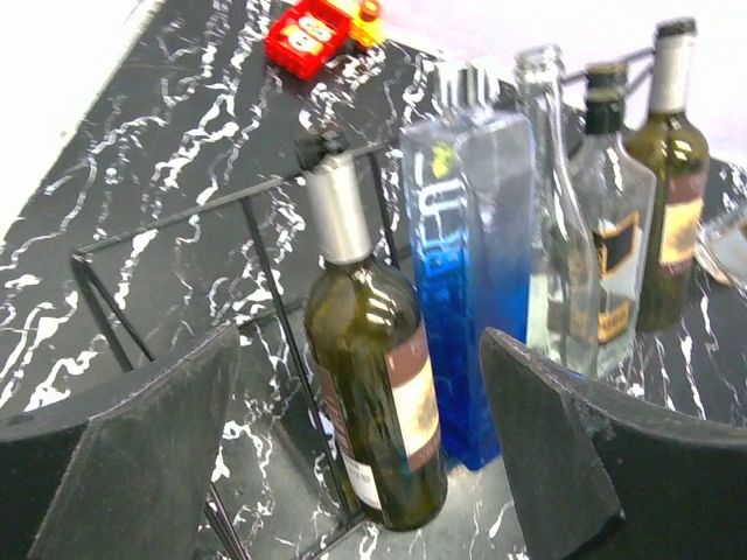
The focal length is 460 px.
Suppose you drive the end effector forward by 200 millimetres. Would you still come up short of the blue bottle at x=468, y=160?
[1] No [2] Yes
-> 1
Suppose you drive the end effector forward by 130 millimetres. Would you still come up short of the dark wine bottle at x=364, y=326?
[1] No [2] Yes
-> 1
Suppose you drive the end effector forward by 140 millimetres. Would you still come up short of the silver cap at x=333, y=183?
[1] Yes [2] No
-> 2
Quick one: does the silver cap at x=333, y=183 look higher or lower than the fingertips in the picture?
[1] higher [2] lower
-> 1
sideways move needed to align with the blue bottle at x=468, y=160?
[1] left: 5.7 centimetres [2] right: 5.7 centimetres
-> 2
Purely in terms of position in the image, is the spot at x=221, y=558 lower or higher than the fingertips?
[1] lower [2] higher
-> 1
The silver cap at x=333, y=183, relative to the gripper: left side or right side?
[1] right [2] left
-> 2
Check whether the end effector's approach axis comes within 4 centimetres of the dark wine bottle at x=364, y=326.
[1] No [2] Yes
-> 1
